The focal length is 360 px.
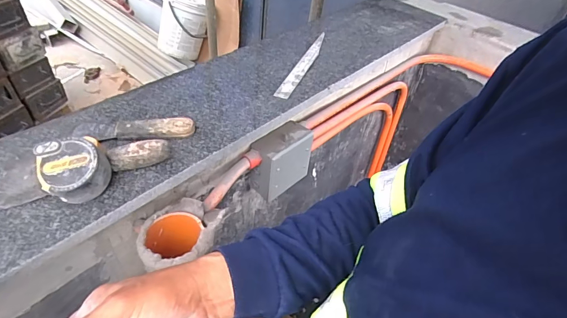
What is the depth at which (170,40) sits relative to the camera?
2313 mm

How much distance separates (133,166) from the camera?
448 mm

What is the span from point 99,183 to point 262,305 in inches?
9.38

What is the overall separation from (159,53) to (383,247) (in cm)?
265.2

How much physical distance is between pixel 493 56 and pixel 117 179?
0.984m

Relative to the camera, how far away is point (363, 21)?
0.892 meters

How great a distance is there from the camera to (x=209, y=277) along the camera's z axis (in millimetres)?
284

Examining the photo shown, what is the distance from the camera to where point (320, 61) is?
27.98 inches

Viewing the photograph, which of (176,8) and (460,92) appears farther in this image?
(176,8)

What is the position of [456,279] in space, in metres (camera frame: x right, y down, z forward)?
(0.087, 0.061, 0.183)

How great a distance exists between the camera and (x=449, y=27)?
100.0cm

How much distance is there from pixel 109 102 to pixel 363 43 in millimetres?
536

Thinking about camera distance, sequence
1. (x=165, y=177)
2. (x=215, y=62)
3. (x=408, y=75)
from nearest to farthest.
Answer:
(x=165, y=177), (x=215, y=62), (x=408, y=75)

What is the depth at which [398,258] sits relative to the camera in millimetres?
228

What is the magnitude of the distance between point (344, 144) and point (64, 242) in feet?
2.523

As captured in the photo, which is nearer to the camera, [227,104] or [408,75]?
[227,104]

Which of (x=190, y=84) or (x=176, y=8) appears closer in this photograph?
(x=190, y=84)

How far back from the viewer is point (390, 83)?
3.174 feet

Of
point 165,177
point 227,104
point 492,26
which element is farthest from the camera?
point 492,26

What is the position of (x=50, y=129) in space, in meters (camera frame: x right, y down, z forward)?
(-0.328, -0.042, 0.500)

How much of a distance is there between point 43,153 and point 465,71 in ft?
3.424

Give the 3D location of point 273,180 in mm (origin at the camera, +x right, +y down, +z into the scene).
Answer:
(-18, 41, 673)

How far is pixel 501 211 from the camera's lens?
0.181 metres
